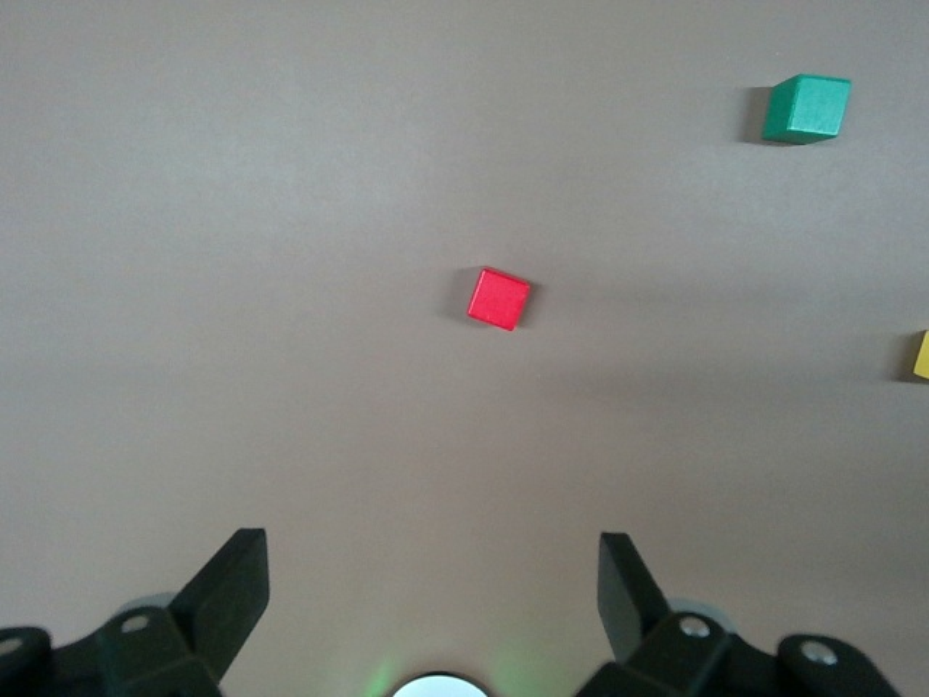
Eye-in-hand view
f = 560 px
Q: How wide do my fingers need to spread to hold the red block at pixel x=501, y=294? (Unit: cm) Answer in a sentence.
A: From the image, the width of the red block at pixel x=501, y=294 is estimated at 5.2 cm.
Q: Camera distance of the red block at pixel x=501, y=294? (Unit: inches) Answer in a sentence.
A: The red block at pixel x=501, y=294 has a depth from the camera of 22.0 in.
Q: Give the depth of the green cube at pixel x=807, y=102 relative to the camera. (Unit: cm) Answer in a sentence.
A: Seen from the camera, the green cube at pixel x=807, y=102 lies at a depth of 51.0 cm.
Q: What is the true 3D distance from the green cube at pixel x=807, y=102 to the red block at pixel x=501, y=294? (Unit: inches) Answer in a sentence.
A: The 3D distance between the green cube at pixel x=807, y=102 and the red block at pixel x=501, y=294 comes to 13.0 in.
